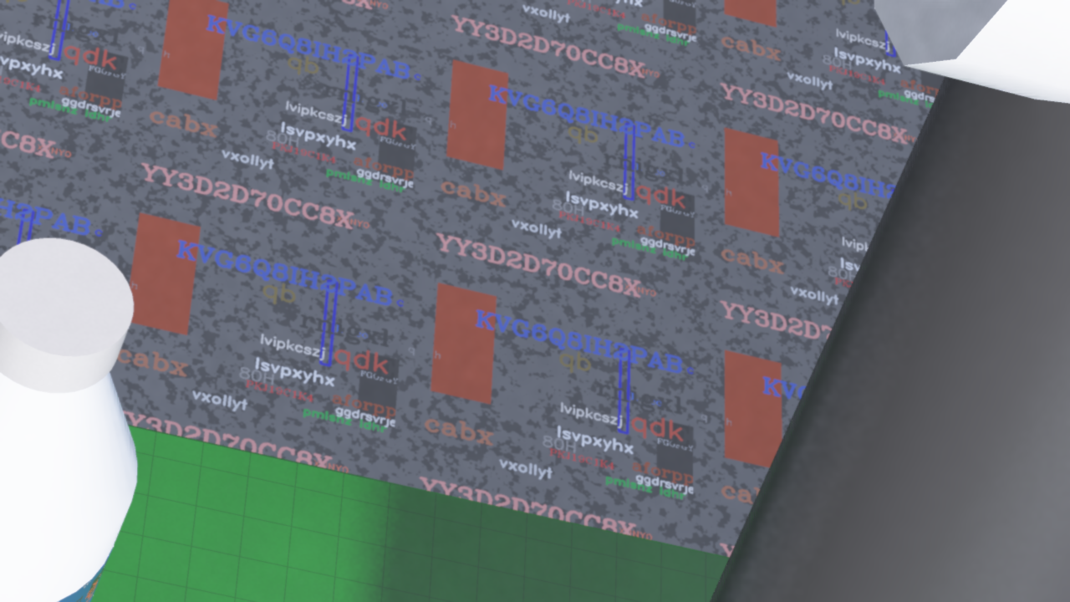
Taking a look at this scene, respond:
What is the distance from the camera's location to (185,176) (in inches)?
77.70

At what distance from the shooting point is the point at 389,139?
2.041 metres

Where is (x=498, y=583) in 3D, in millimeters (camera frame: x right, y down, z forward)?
(-10, 76, 929)

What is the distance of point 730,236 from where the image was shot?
6.828 feet

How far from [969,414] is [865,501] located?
0.099 feet

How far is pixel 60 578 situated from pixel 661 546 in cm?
25.4

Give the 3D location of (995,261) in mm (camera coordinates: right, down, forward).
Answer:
(76, -7, 569)

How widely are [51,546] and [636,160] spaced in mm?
1381

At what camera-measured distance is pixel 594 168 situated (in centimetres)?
207.9

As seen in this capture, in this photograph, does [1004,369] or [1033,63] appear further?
[1004,369]

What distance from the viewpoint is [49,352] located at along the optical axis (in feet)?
2.279

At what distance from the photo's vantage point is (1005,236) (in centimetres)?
56.7

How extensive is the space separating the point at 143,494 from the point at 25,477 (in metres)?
0.192

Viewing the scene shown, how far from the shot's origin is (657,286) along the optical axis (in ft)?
6.686

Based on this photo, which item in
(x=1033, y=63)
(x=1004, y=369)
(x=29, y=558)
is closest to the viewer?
(x=1033, y=63)

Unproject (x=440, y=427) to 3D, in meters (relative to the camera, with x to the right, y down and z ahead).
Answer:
(-0.052, 0.070, 1.922)

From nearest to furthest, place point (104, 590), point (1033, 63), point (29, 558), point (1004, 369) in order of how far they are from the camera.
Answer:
1. point (1033, 63)
2. point (1004, 369)
3. point (29, 558)
4. point (104, 590)

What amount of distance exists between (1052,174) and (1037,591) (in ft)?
0.252

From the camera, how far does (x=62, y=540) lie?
2.399 feet

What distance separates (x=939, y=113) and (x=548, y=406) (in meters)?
1.376

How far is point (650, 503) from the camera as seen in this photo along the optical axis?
193.7 centimetres

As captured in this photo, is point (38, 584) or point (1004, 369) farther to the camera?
point (38, 584)

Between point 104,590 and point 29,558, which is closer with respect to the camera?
point 29,558
